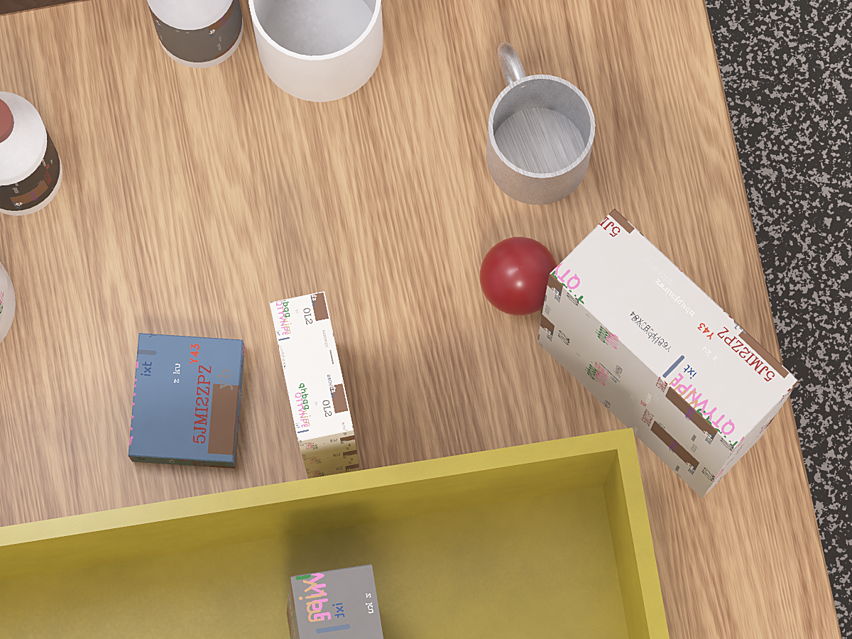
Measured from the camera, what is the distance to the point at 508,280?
2.099m

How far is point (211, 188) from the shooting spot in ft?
7.105

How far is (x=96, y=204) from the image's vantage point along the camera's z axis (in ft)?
7.098

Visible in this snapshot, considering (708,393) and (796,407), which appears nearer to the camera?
(708,393)

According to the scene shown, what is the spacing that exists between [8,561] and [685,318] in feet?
1.569

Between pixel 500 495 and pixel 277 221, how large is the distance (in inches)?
10.11

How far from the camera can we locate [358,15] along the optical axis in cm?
218.6

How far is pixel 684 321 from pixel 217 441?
14.46 inches

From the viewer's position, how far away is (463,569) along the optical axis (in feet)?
6.921

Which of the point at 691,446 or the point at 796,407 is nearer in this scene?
the point at 691,446

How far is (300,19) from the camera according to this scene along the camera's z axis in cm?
218.6

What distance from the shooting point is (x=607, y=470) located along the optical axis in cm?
204.7

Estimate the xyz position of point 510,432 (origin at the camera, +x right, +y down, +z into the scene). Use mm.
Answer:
(59, 79, 2131)

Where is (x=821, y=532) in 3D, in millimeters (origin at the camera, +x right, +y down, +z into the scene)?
(363, 196, 2810)

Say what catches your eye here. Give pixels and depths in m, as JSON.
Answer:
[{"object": "mug", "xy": [537, 134], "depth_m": 2.169}]

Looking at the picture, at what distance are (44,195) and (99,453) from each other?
185 millimetres

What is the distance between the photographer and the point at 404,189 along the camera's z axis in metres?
2.165

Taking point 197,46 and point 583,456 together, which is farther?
point 197,46
